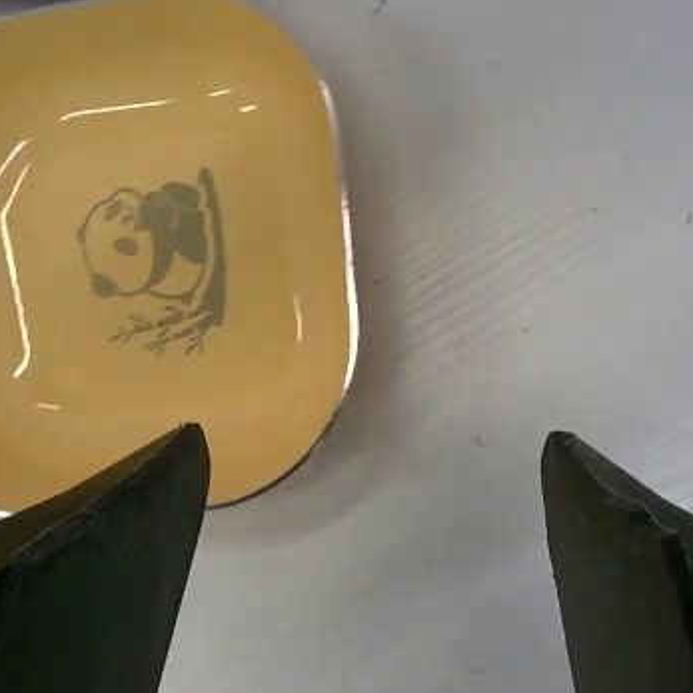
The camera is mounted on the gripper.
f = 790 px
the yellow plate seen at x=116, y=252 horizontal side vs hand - Left.
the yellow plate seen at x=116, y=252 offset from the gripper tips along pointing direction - 4.1 inches.
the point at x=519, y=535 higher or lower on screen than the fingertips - Lower.
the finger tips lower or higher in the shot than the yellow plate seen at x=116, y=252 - Lower.
